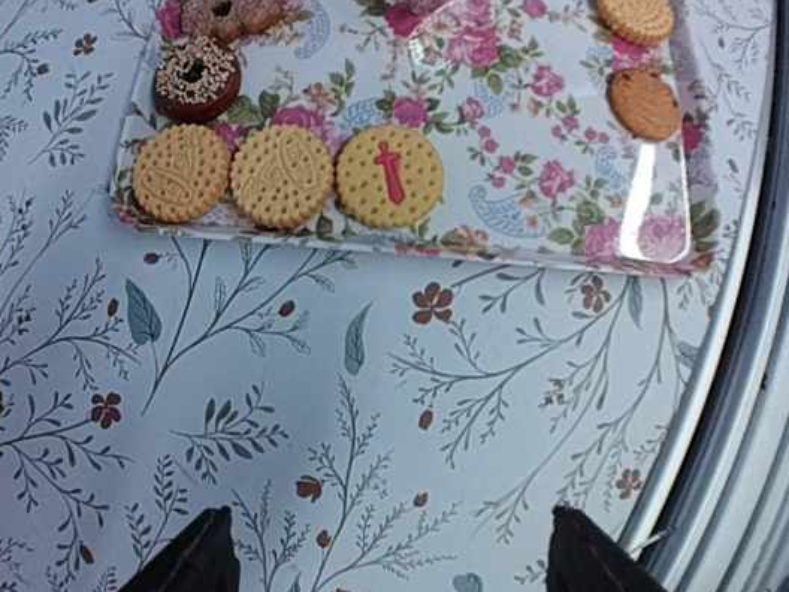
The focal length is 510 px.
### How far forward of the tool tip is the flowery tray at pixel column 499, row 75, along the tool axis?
7.7 inches

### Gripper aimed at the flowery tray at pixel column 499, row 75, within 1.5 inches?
no

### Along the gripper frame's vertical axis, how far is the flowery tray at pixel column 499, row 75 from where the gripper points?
3.0 inches up

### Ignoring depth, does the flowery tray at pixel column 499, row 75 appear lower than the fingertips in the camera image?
no

